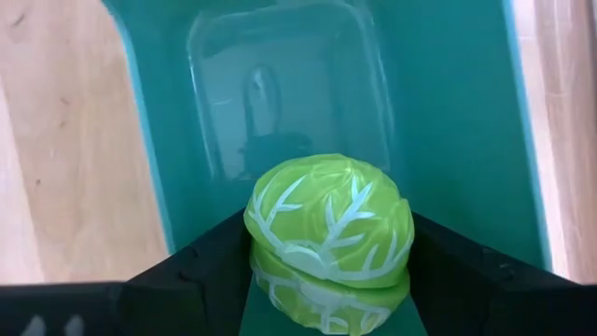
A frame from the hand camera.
Q1. Along the gripper's forward direction, how far do the fingertips have left to the teal tub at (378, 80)? Roughly is fine.
A1. Approximately 4 centimeters

Q2. What side-to-side motion aligns the claw with the teal tub? Roughly is fine.
A2. 2 centimeters to the right

